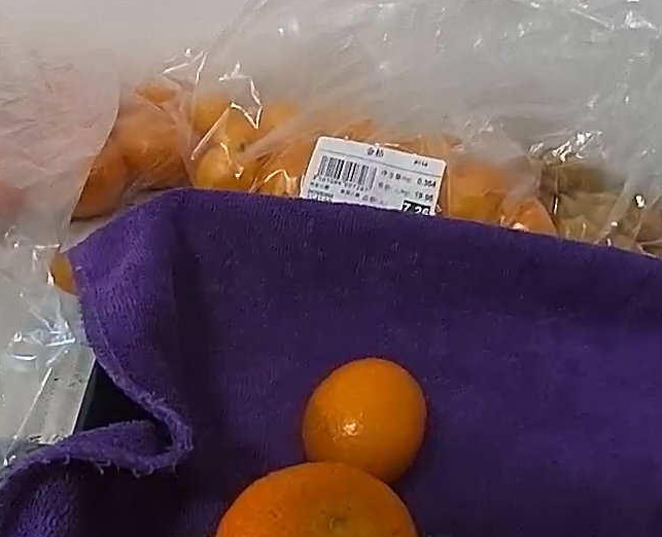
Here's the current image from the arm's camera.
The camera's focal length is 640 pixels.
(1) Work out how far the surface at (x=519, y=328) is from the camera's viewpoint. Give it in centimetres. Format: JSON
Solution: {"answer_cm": 22.7}
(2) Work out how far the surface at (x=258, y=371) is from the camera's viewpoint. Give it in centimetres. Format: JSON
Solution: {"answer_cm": 18.9}
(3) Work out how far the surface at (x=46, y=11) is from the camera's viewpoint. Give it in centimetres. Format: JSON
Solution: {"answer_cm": 31.6}
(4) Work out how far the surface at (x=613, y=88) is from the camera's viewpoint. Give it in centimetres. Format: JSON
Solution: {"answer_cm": 31.3}
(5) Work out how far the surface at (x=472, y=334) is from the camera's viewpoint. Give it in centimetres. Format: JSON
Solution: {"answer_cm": 22.0}
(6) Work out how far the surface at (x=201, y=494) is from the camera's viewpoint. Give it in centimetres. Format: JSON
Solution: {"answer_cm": 14.8}
